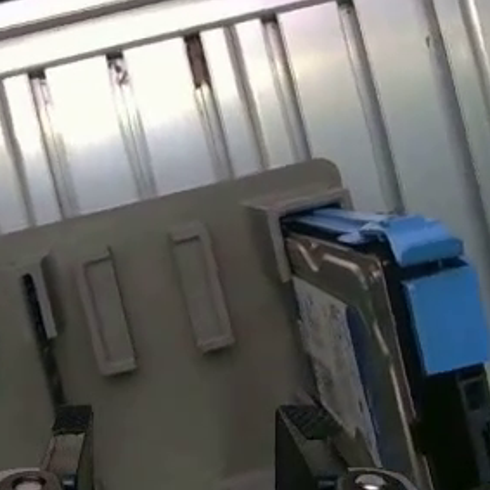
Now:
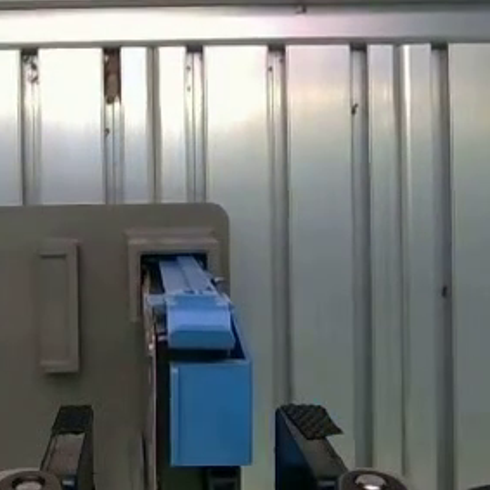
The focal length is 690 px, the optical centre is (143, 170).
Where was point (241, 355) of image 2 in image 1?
[459, 263]
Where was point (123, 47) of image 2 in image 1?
[201, 31]
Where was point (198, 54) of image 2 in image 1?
[271, 23]
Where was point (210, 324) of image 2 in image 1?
[434, 237]
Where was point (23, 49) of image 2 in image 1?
[107, 53]
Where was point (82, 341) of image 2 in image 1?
[228, 316]
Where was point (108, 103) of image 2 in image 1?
[197, 87]
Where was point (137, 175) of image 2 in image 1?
[242, 149]
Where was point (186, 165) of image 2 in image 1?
[286, 129]
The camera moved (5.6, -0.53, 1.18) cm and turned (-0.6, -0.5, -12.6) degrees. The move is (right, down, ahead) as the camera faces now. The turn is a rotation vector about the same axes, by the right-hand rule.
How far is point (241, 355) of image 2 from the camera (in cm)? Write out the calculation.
Same point in image 1: (459, 263)
Lens distortion: small
Corrected for the turn = (459, 263) rotated by (0.6, 0.5, 12.6) degrees = (438, 324)
Disparity in x = 438 − 241 = 197 px
Pixels from centre = 438 − 143 = 295 px
Depth = (focal length × move right − pixels from centre × move ahead) ÷ disparity = (690 × 5.6 − 295 × 1.18) ÷ 197 = (3864 − 348.1) ÷ 197 = 3515.9 ÷ 197 = 17.8 cm
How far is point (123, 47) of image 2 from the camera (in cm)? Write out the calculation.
Same point in image 1: (201, 31)
Lens distortion: small
Corrected for the turn = (201, 31) rotated by (0.6, 0.5, 12.6) degrees = (237, 40)
Disparity in x = 237 − 123 = 114 px
Pixels from centre = 237 − 143 = 94 px
Depth = (focal length × move right − pixels from centre × move ahead) ÷ disparity = (690 × 5.6 − 94 × 1.18) ÷ 114 = (3864 − 110.92) ÷ 114 = 3753.08 ÷ 114 = 32.9 cm
